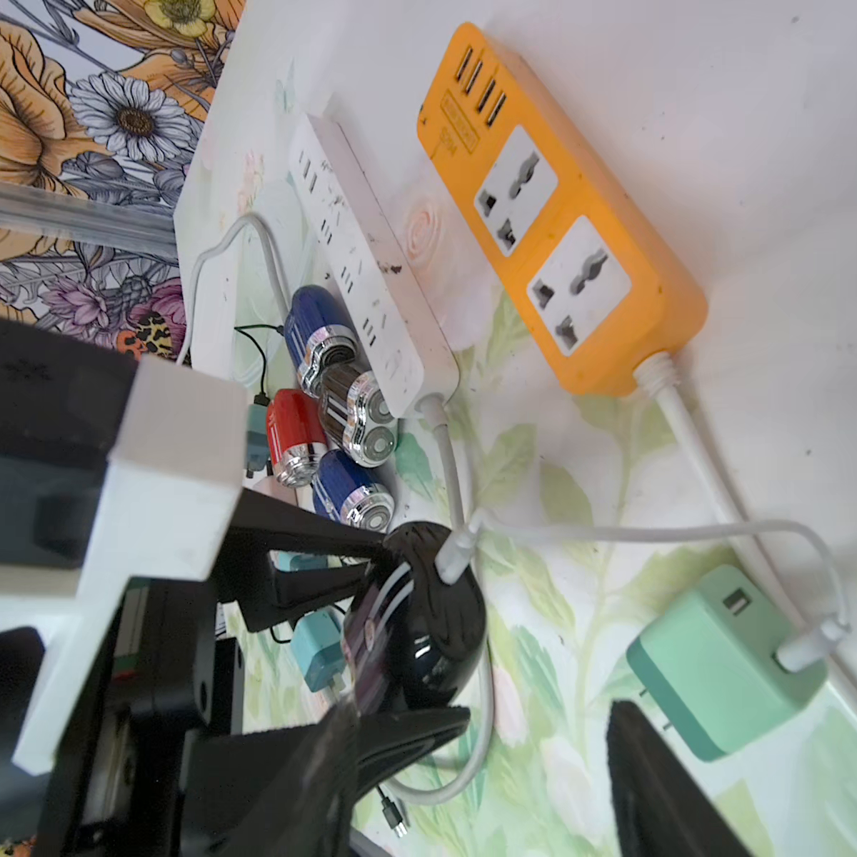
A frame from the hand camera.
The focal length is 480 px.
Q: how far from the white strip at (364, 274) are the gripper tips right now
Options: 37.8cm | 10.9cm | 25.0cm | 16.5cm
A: 25.0cm
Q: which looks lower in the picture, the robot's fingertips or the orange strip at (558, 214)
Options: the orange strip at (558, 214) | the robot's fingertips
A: the robot's fingertips
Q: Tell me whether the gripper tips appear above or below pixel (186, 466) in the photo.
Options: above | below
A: below
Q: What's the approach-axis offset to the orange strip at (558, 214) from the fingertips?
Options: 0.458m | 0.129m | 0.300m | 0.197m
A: 0.129m
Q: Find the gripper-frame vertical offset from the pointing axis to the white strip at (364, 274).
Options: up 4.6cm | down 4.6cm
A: up 4.6cm
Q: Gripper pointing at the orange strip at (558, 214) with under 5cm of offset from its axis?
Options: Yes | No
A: No
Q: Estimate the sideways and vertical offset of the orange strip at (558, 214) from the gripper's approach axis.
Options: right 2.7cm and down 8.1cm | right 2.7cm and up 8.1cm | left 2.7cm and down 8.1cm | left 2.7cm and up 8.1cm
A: right 2.7cm and up 8.1cm
